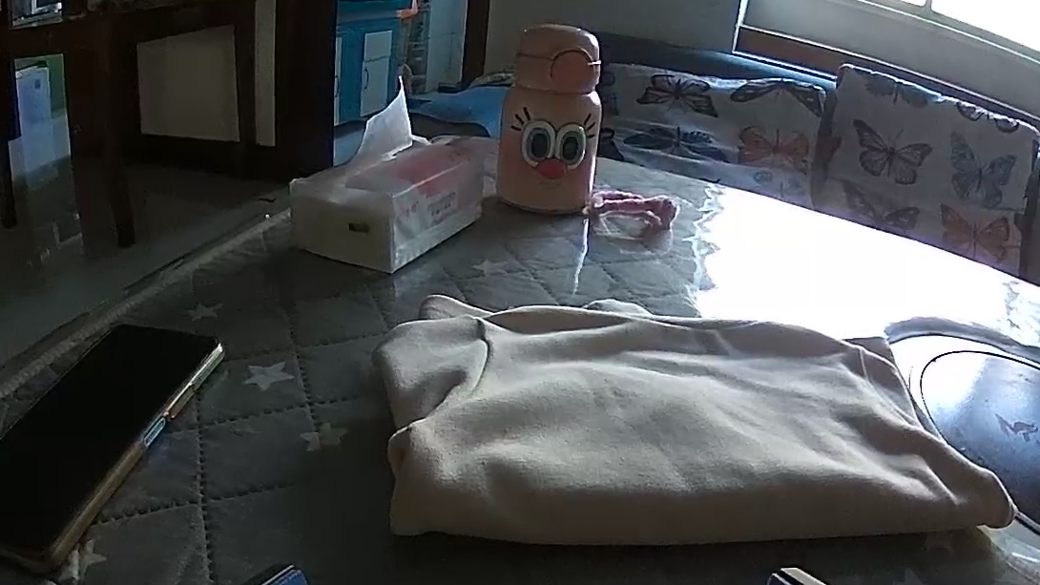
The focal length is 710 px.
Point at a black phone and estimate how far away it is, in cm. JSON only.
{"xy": [85, 437], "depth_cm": 27.1}
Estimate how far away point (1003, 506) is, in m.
0.278
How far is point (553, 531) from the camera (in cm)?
25.6
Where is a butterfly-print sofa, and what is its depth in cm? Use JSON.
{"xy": [896, 151], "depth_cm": 164.3}
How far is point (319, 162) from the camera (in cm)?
271.5
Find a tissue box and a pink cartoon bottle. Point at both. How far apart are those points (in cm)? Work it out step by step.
Tissue box: pixel (390, 198), depth ≈ 41.9 cm
Pink cartoon bottle: pixel (550, 117), depth ≈ 52.3 cm
Difference across the image ≈ 13.8 cm
Depth difference = 52.3 − 41.9 = 10.4 cm
Distance = √(difference across the image² + depth difference²) = √(13.8² + 10.4²) = 17.3 cm
